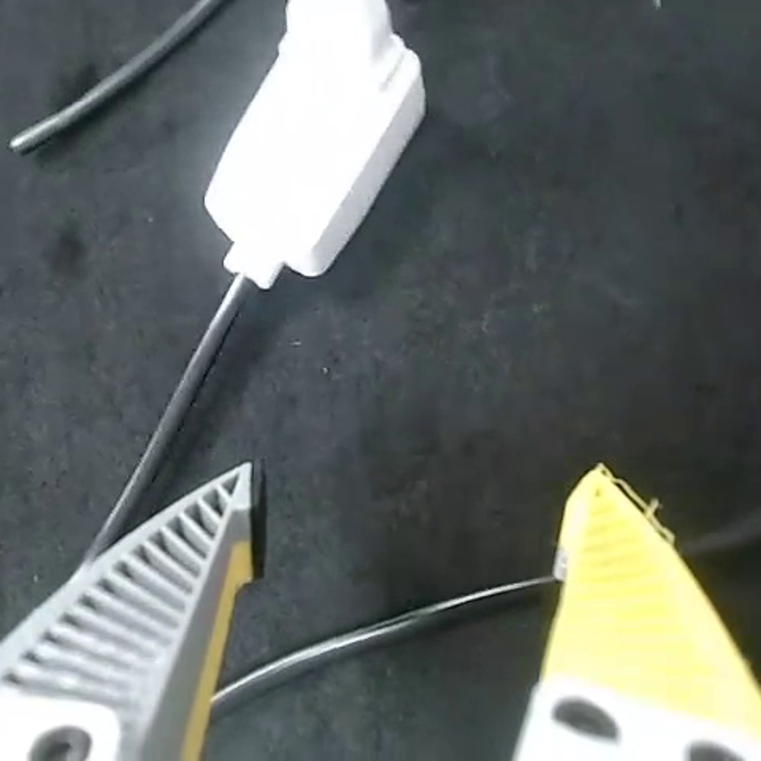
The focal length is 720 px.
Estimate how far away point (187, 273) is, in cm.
17.3
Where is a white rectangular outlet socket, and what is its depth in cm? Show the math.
Position in the image: (319, 133)
Edges: (246, 110), (388, 172)
Apparent span = √((388 − 246)² + (172 − 110)²) = 155 px
True span ≈ 3.3 cm
Distance = focal length × true span / apparent span = 720 × 3.3 / 155 = 15.3 cm
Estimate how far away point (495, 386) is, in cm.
14.7
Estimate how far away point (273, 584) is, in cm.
15.2
